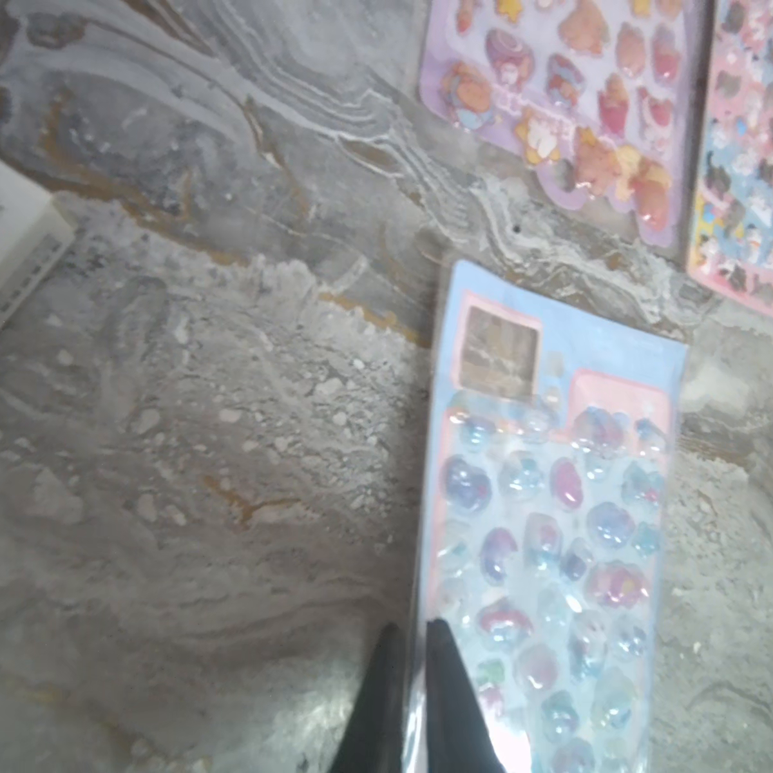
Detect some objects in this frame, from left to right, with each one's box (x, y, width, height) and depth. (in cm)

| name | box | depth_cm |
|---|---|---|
| clear sticker sheet | [403, 262, 284, 511] | 12.4 |
| pink sticker sheet | [419, 0, 285, 247] | 13.3 |

